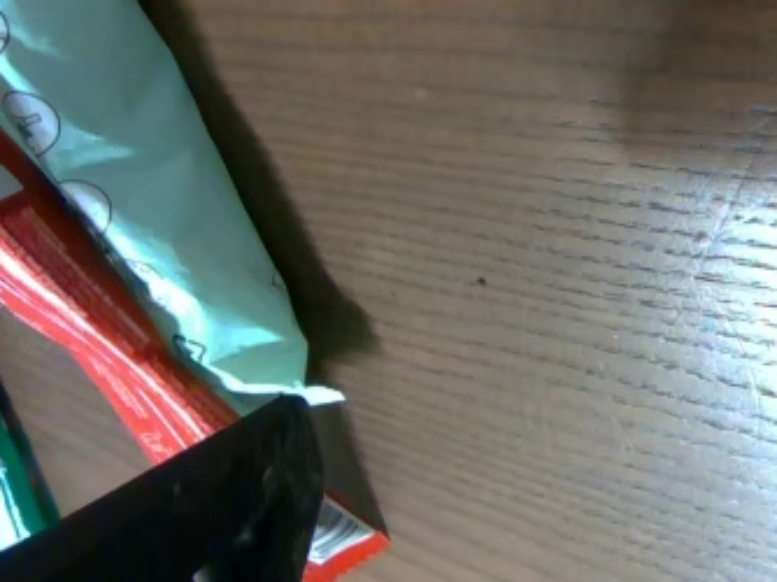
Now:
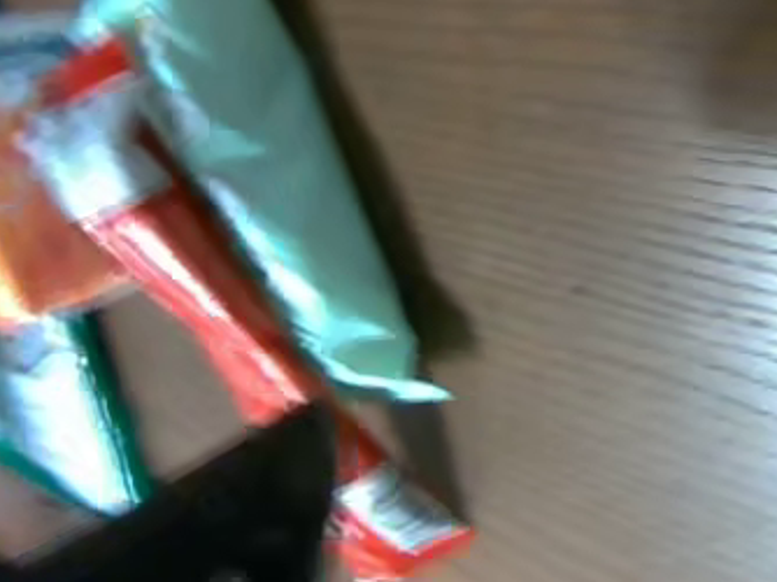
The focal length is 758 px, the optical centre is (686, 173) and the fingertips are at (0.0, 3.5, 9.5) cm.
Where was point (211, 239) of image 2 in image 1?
[75, 251]
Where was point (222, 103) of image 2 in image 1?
[80, 104]
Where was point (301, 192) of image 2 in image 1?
[174, 195]
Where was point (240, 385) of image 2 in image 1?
[124, 403]
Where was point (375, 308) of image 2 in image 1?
[262, 312]
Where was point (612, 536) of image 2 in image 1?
[530, 529]
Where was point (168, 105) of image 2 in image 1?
[20, 109]
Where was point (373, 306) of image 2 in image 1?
[259, 309]
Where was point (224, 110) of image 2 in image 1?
[83, 112]
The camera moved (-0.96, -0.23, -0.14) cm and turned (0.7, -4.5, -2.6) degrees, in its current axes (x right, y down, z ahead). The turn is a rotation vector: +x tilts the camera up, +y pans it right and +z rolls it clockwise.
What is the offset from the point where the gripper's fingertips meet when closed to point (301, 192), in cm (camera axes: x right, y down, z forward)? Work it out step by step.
Match in image 1: (174, 195)
Lens distortion: small
Without the rotation = (174, 195) rotated by (-0.7, 4.5, 2.6) degrees = (256, 182)
Disparity in x = 256 - 301 = -45 px
Pixels from centre = 256 - 686 = -430 px
Depth = (focal length * move right - pixels from centre * move ahead) / disparity = (758 * (-0.96) - (-430) * (-0.14)) / (-45) = (-727.68 - 60.2) / (-45) = -787.88 / (-45) = 17.5 cm
Right of the camera = (x - centre x) * depth / focal length = (301 - 686) * 17.5 / 758 = -8.9 cm
Down from the camera = (y - centre y) * depth / focal length = (192 - 173) * 17.5 / 758 = 0.4 cm
Offset = (right, down, depth) - fingertips = (-8.9, 0.4, 17.5) - (0.0, 3.5, 9.5) = (-8.9, -3.1, 8.0) cm
Between the fingers? no
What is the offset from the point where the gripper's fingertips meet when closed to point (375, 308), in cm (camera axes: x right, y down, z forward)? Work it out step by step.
Match in image 1: (262, 312)
Lens distortion: small
Without the rotation = (262, 312) rotated by (-0.7, 4.5, 2.6) degrees = (330, 299)
Disparity in x = 330 - 375 = -45 px
Pixels from centre = 330 - 686 = -356 px
Depth = (focal length * move right - pixels from centre * move ahead) / disparity = (758 * (-0.96) - (-356) * (-0.14)) / (-45) = (-727.68 - 49.84) / (-45) = -777.52 / (-45) = 17.3 cm
Right of the camera = (x - centre x) * depth / focal length = (375 - 686) * 17.3 / 758 = -7.1 cm
Down from the camera = (y - centre y) * depth / focal length = (308 - 173) * 17.3 / 758 = 3.1 cm
Offset = (right, down, depth) - fingertips = (-7.1, 3.1, 17.3) - (0.0, 3.5, 9.5) = (-7.1, -0.4, 7.8) cm
Between the fingers? no
